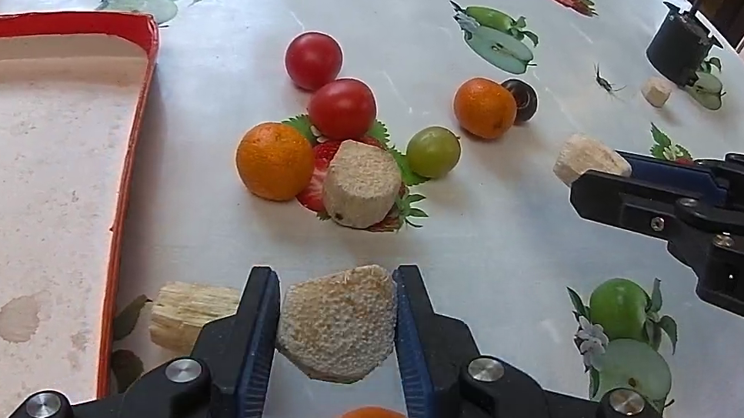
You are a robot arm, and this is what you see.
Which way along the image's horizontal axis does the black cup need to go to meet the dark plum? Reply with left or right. left
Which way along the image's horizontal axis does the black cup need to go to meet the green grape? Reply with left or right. left
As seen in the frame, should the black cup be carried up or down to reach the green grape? down
